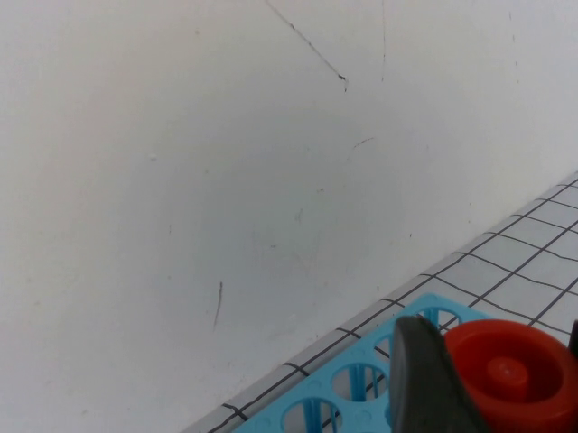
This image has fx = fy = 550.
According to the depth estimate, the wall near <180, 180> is 27.5 centimeters from the camera.
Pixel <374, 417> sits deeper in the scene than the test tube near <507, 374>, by 13.6 centimeters.
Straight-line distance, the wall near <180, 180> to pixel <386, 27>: 16.9 centimeters.
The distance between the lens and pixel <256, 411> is 31.8 centimeters.
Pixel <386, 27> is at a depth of 34.6 centimeters.
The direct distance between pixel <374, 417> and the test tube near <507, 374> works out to 14.7 centimeters.
